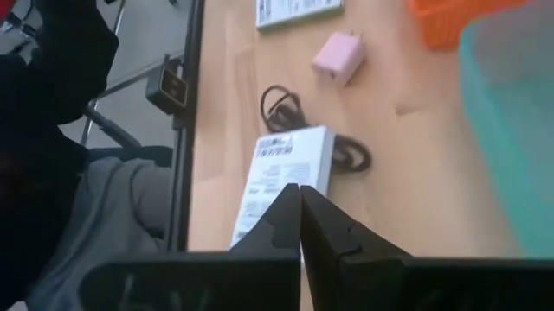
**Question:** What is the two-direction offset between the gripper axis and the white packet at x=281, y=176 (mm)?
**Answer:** left 5 and down 53

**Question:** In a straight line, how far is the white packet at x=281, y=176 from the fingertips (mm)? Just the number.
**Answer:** 148

